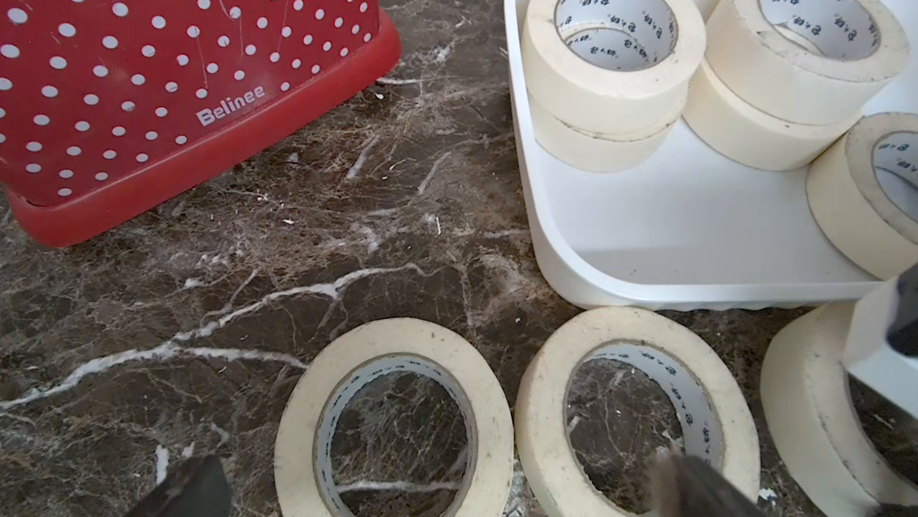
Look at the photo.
Q: In a per-half count of items, which half's total, right or left, does the shallow white glossy storage box at (693, 230) add to?
A: right
Q: To move the shallow white glossy storage box at (693, 230) away from the middle of the image, do I slide it left or right?
A: right
